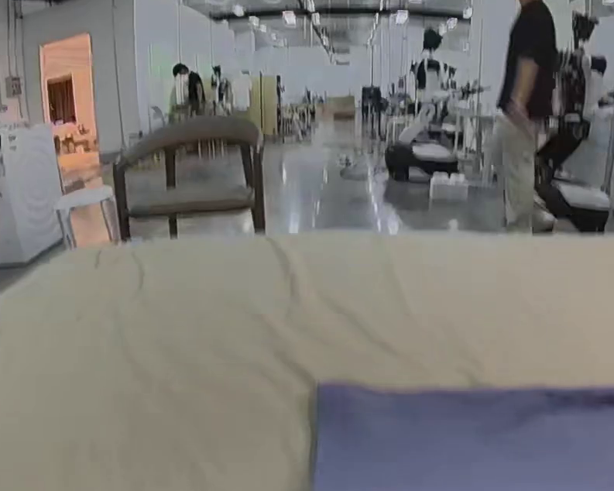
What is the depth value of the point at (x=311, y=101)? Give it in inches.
It's roughly 299.1 in from the lens.
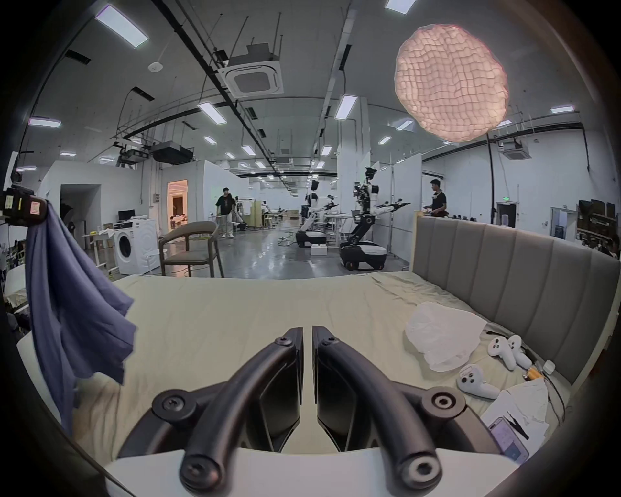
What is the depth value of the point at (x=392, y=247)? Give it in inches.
It's roughly 132.3 in from the lens.
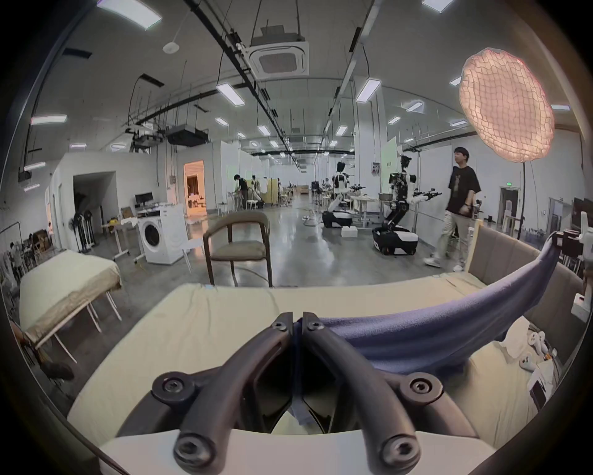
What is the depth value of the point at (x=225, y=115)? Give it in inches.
It's roughly 233.8 in from the lens.
